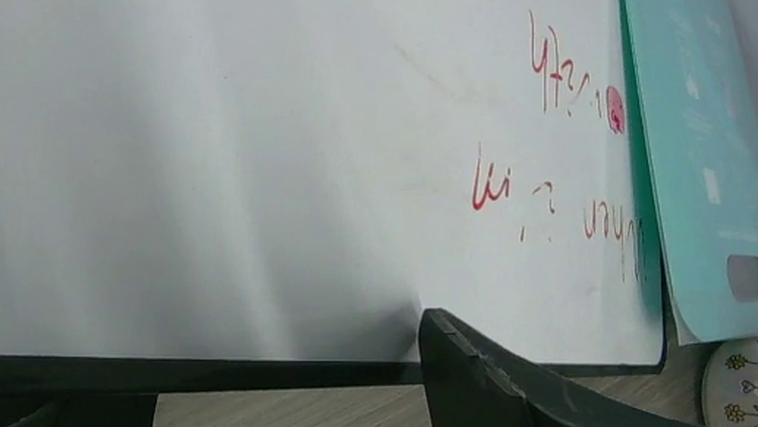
Query: If the camera wanted to lean toward the mug at [748, 383], which way would it lean, right or left?
Result: Right.
Query: Would someone who claims the mug at [748, 383] lies left of the image centre be mistaken?
Result: Yes.
